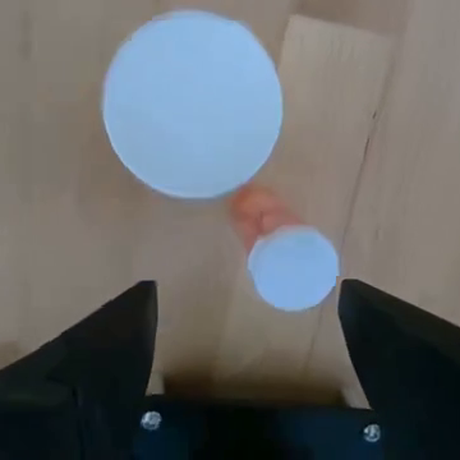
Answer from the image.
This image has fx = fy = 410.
- the white cap at 294,257 L/R: right
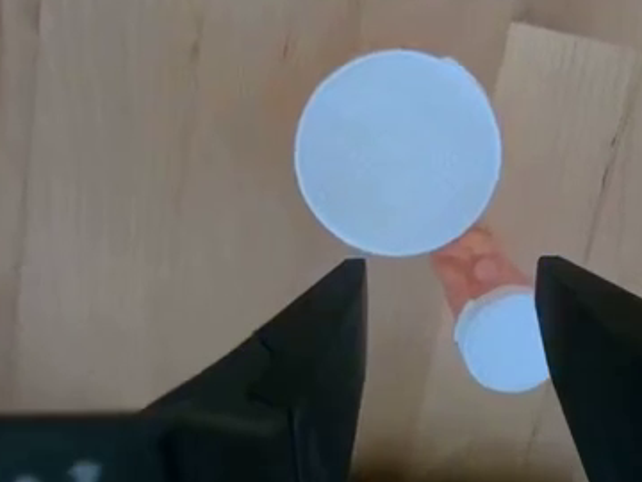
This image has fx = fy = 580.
- the white cap at 398,134 L/R: left
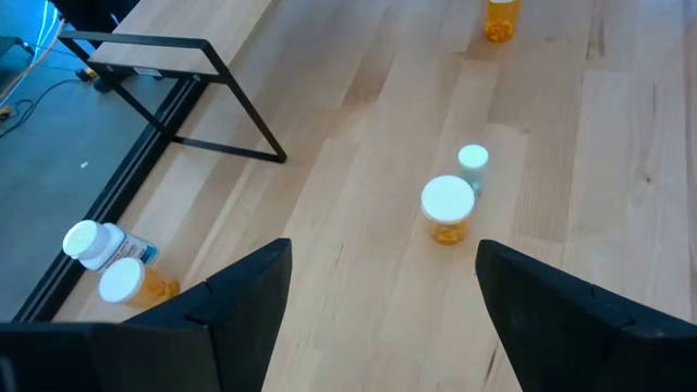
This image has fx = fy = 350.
- the white cap at 449,194 L/R: right
